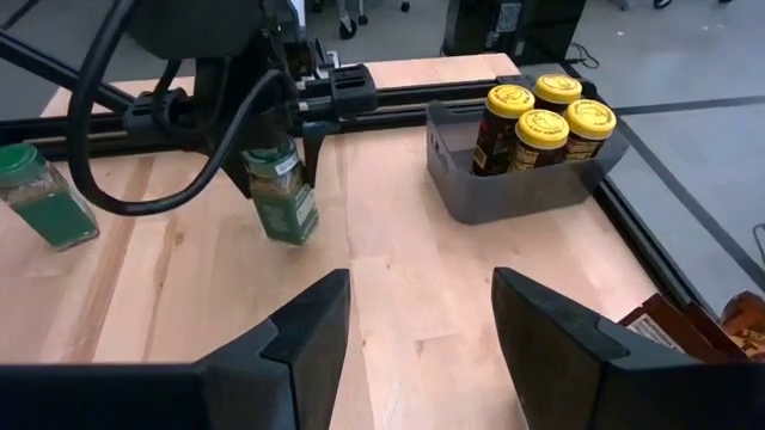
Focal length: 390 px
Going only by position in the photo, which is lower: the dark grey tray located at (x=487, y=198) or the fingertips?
The fingertips are lower in the photo.

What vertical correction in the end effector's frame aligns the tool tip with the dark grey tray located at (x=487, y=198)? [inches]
Go 2.8 inches down.

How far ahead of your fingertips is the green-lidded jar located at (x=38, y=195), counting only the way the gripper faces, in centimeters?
Something like 24.5 centimeters.

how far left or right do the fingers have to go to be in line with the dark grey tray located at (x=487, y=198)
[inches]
Just about 3.7 inches to the right.

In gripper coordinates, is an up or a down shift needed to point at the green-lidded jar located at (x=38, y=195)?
You'd move down.

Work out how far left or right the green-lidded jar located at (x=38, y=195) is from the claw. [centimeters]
That's 33.3 centimeters to the left.

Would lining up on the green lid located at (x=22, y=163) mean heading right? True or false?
false

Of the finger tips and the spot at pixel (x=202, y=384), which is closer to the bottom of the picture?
The spot at pixel (x=202, y=384) is nearer the bottom of the picture than the finger tips.

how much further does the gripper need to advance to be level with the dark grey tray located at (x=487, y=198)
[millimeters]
288 millimeters ahead.

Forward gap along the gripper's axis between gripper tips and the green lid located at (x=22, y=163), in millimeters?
It's 239 millimeters.

